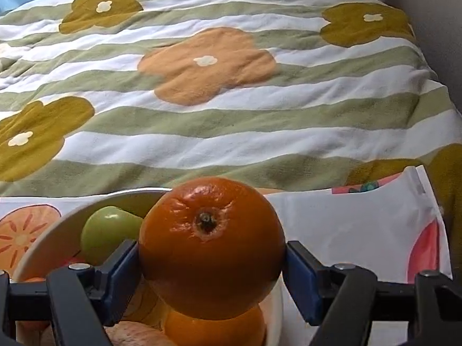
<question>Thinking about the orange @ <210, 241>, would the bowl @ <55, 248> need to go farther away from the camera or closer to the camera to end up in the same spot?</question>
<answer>closer</answer>
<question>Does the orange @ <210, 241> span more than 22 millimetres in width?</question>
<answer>yes</answer>
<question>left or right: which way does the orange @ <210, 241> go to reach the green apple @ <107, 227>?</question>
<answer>left</answer>
